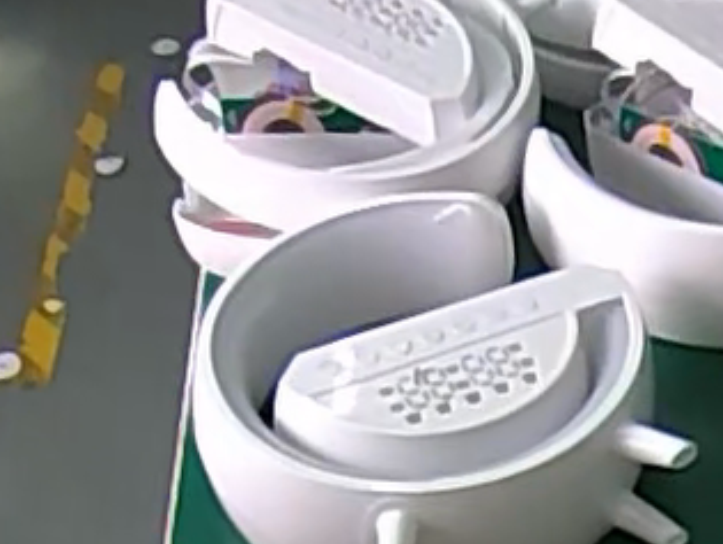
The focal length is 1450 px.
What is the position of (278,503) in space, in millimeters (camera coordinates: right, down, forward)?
(-25, 70, 448)

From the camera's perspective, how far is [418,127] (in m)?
0.580

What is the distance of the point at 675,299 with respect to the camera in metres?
0.517

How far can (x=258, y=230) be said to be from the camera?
0.562m

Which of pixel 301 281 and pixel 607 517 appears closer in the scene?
pixel 607 517

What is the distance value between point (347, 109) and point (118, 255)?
1353mm

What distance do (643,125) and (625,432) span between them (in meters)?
0.189

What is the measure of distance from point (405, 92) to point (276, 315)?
0.423 ft

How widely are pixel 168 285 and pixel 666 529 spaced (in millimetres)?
1525

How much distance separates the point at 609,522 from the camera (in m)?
0.458

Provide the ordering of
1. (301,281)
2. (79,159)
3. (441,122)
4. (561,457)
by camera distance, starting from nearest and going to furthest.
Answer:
(561,457), (301,281), (441,122), (79,159)

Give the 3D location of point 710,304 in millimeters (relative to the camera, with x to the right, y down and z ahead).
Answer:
(125, 12, 514)

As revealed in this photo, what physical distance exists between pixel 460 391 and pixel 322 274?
0.086 meters

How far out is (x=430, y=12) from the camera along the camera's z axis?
601 mm

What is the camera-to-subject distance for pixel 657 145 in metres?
0.583

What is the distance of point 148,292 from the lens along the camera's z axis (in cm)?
193.2

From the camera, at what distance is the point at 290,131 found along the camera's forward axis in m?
0.617

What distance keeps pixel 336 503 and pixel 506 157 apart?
18.4cm

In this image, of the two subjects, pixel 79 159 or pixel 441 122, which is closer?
pixel 441 122

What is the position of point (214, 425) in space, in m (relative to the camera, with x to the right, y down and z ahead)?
(-0.045, 0.047, 0.455)

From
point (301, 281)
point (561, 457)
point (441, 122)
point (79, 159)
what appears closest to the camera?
point (561, 457)

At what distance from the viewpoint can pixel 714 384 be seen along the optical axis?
538 millimetres

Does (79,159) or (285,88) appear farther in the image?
(79,159)
